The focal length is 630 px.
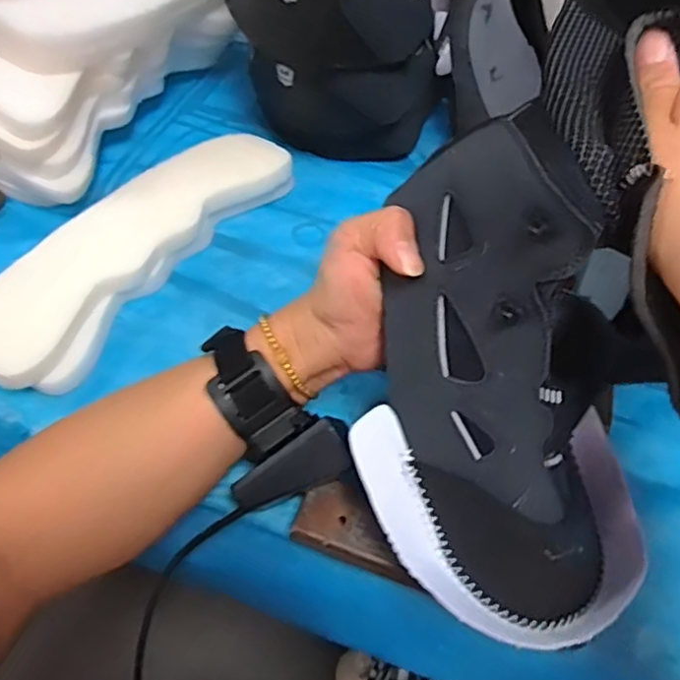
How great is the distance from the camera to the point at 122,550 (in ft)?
1.182

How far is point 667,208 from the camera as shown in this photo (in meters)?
0.208

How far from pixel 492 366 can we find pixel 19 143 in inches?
14.28

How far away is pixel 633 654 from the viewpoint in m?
0.362

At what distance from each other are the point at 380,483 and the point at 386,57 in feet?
1.053

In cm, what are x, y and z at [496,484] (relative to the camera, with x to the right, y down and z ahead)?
(7.3, 6.5, 30.3)

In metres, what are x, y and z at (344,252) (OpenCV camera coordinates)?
(0.003, -0.046, 0.319)

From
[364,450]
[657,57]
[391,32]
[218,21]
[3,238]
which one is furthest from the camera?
[218,21]

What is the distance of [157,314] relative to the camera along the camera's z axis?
18.31 inches

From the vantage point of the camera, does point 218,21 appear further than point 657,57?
Yes

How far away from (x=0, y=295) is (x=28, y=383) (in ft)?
0.216

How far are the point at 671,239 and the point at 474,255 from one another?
0.086 meters

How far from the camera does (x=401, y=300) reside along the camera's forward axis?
321mm

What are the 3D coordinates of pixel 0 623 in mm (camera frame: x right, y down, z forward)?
(-166, 137, 332)

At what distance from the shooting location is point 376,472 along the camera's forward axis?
32.6 cm

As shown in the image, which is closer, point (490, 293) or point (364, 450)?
point (490, 293)

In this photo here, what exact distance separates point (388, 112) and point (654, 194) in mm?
349

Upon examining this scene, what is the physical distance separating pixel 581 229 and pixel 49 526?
0.946 feet

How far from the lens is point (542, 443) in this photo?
0.292m

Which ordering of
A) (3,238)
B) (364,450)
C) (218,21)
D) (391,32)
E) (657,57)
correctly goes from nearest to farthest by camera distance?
(657,57) < (364,450) < (391,32) < (3,238) < (218,21)

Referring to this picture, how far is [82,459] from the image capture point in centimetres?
34.2

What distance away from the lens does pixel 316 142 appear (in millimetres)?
550

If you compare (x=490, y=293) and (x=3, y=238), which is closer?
(x=490, y=293)
